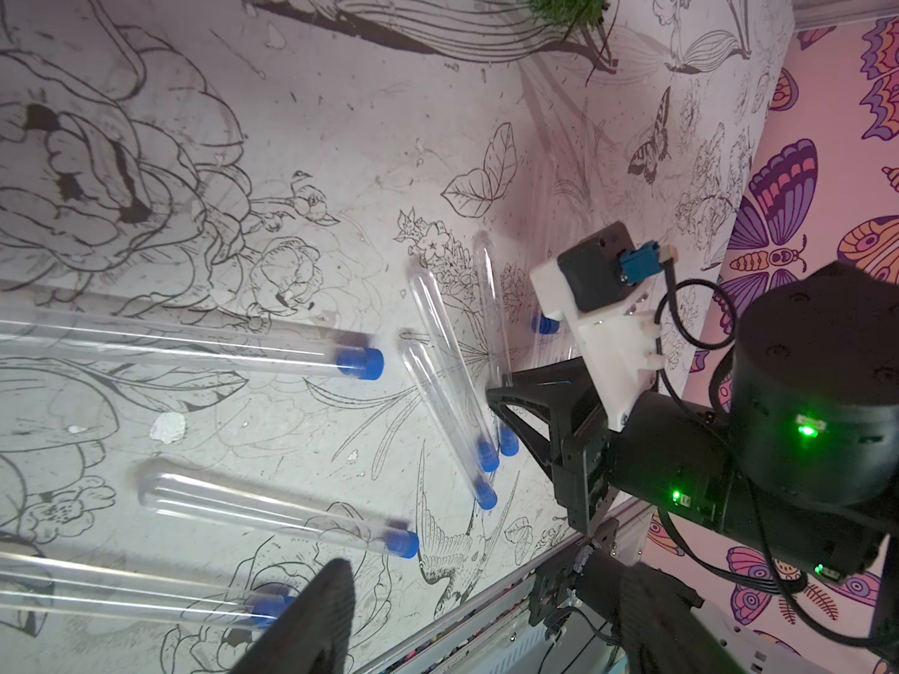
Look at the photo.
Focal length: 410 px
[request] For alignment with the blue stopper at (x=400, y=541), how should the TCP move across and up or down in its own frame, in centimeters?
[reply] It's 5.8 centimeters to the left and 12.7 centimeters down in the gripper's frame.
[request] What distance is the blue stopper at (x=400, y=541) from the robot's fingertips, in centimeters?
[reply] 18.2 centimeters.
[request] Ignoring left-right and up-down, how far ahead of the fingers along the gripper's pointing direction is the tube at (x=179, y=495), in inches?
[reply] That'd be 2.4 inches.
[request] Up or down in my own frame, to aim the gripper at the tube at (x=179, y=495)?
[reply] In the gripper's frame, the vertical direction toward the tube at (x=179, y=495) is down.
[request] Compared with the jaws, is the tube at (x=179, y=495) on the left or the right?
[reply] Left, that's it.
